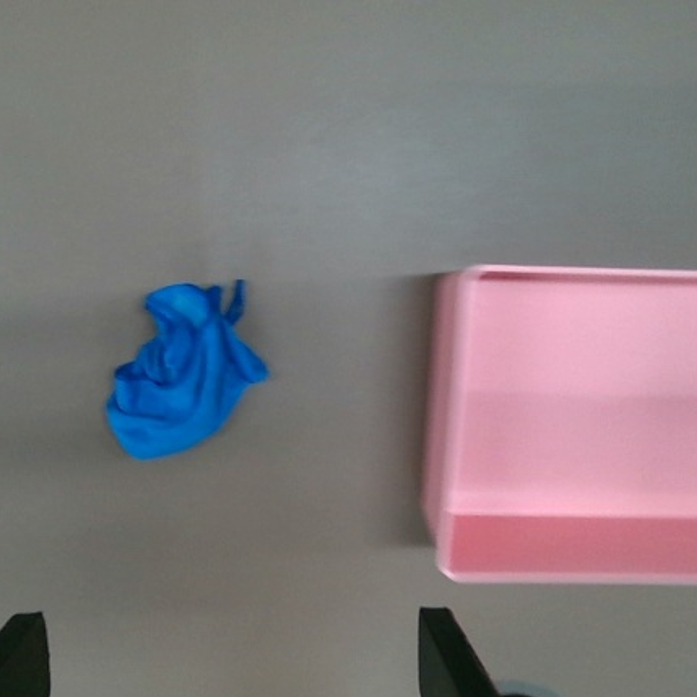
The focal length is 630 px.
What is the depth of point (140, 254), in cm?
52.2
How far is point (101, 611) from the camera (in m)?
0.604
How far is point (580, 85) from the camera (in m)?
0.487
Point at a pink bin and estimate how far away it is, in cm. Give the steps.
Position in the image: (611, 569)
Edge pixels: (605, 581), (610, 271)
Apparent size = √((610 - 605)² + (581 - 271)²) = 310 px
True size ≈ 25.2 cm
Distance from the camera = focal length · true size / apparent size = 630 · 25.2 / 310 = 51.2 cm
